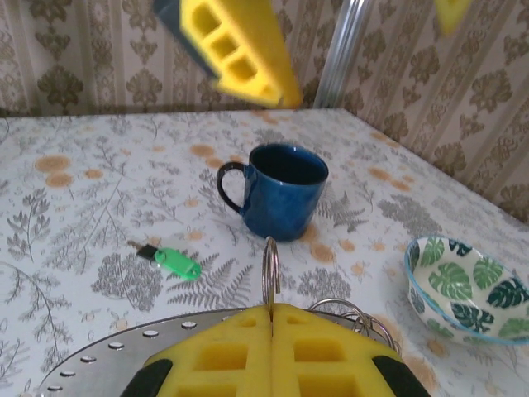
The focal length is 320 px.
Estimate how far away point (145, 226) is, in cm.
35.3
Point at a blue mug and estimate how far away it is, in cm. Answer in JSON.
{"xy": [281, 190], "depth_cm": 32.3}
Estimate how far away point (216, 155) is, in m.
0.507
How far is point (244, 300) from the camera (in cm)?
30.1
